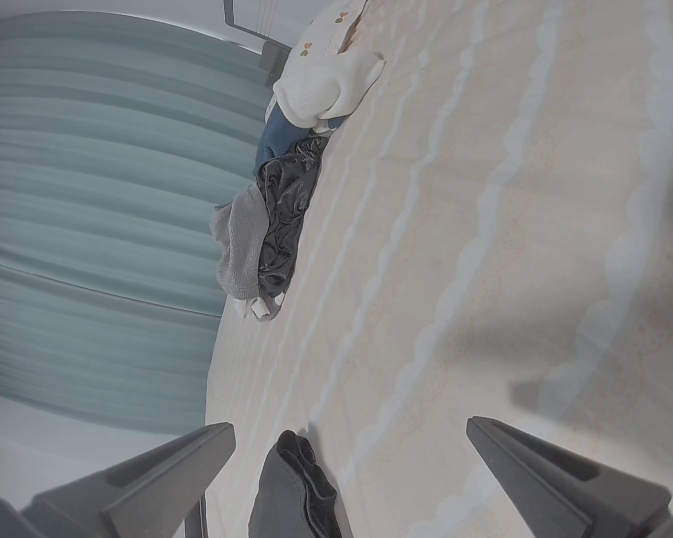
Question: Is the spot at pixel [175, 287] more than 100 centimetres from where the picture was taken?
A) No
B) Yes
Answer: B

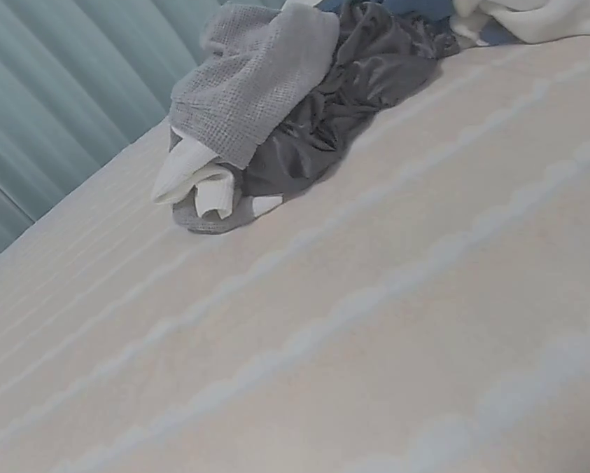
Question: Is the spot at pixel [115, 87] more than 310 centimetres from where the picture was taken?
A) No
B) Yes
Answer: A

